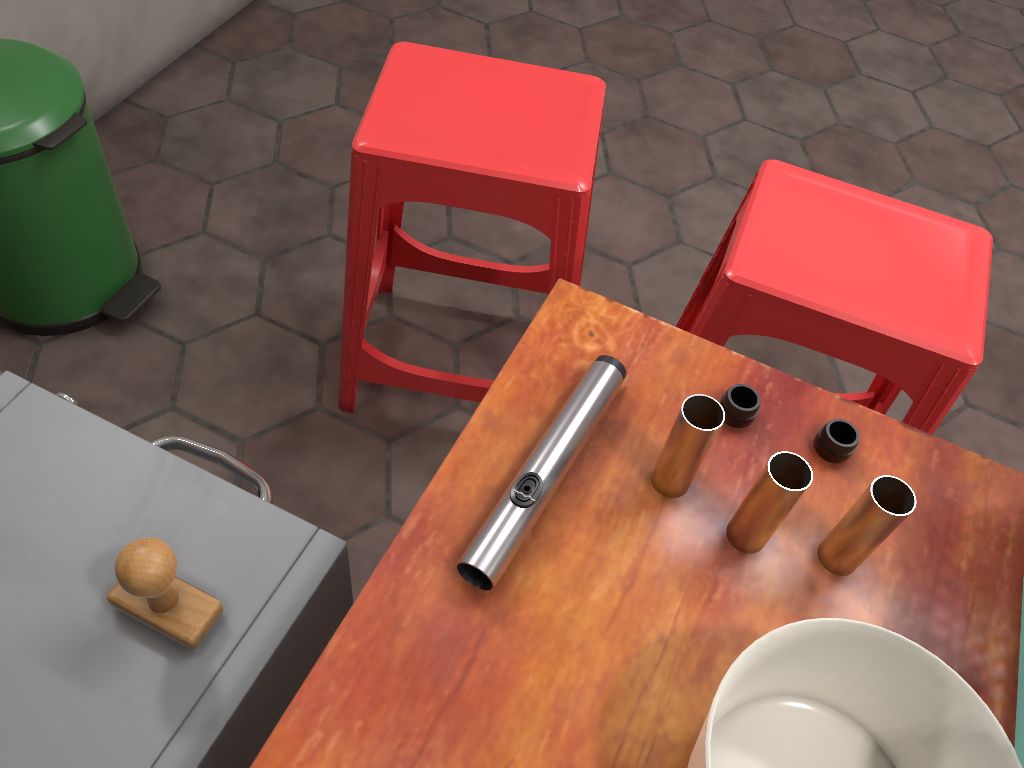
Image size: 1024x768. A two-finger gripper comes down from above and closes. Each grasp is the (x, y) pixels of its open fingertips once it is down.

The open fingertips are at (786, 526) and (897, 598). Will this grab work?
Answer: No

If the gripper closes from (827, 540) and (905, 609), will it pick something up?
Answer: No

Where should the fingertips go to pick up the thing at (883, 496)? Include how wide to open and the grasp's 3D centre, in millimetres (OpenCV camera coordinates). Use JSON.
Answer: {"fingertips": [[831, 494], [904, 554]], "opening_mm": 45, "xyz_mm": [184, 73, 463]}

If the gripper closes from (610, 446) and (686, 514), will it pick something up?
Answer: No

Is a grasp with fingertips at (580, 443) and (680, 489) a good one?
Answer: No

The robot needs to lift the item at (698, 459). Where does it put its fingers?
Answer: [[631, 437], [733, 476]]

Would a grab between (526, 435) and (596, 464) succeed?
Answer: Yes

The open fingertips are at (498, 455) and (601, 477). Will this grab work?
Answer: Yes

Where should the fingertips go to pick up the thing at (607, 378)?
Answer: [[514, 450], [582, 487]]

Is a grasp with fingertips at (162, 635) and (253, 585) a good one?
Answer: No

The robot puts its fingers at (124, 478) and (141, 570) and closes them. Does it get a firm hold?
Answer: No

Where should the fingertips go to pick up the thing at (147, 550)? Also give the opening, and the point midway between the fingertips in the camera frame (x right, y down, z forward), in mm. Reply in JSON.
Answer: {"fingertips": [[106, 605], [198, 556]], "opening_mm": 53, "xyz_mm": [-202, 111, 502]}

